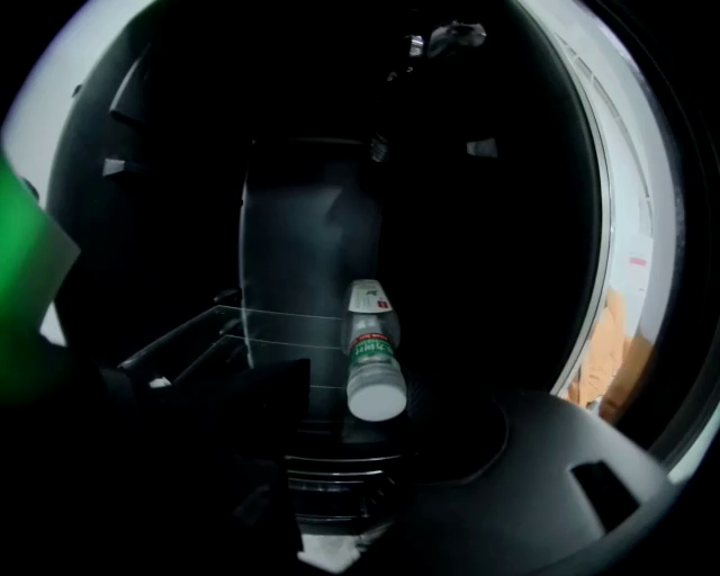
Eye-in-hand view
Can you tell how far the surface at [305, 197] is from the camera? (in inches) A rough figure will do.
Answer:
11
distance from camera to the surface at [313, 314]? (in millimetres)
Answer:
329
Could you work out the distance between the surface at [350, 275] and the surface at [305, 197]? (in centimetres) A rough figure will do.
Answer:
17
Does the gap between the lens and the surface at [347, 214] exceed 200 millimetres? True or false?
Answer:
true
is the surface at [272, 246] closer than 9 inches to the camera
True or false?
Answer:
false
